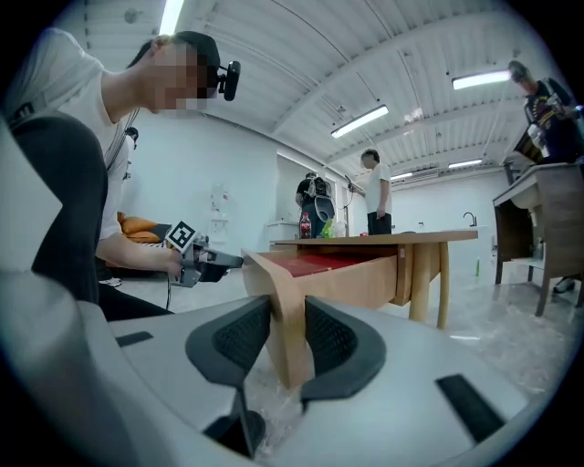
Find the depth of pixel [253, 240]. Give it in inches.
96.8 in.
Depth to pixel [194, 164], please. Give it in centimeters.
About 184.8 cm from the camera.
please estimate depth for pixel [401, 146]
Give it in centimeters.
Around 285.9 cm.
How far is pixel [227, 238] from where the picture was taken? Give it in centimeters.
Looks like 184.2 cm.
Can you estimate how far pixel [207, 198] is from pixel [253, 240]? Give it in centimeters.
I'd say 105.8 cm.
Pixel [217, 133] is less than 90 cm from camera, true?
no
